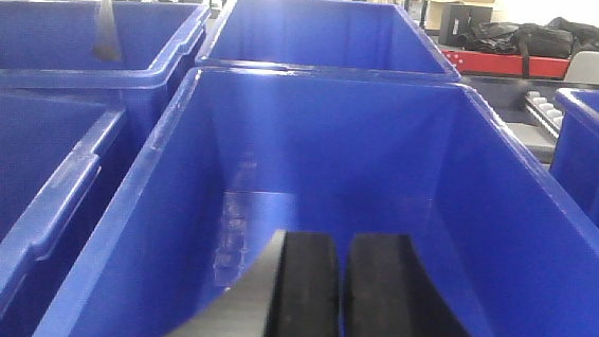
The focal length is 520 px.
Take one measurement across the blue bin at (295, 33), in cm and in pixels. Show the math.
Physical span ≈ 34.6 cm
Edges: (213, 28), (432, 43)
Span in pixels = sqrt((432 - 213)^2 + (43 - 28)^2) = 220 px
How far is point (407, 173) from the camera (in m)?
0.705
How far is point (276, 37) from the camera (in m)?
1.082
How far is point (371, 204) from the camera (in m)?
0.704
